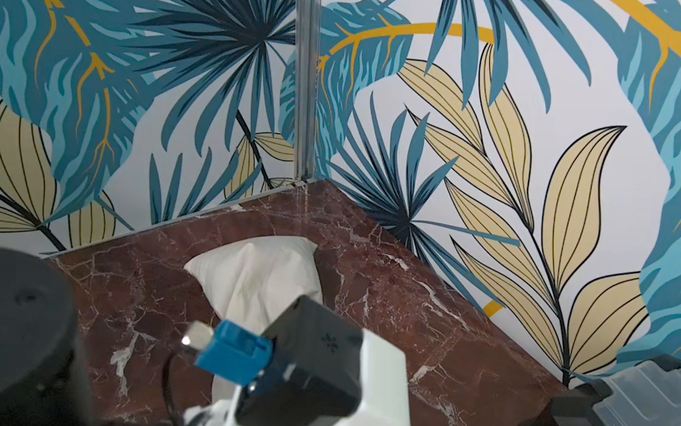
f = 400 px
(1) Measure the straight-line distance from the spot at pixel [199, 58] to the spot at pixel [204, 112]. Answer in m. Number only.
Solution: 0.088
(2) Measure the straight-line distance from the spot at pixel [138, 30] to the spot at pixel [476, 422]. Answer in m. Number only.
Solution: 0.706
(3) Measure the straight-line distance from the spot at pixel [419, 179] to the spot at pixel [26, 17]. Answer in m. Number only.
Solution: 0.559
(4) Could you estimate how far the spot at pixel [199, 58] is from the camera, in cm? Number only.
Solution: 73.8
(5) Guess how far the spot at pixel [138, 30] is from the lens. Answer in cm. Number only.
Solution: 67.0
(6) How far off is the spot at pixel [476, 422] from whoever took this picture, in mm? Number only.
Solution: 493
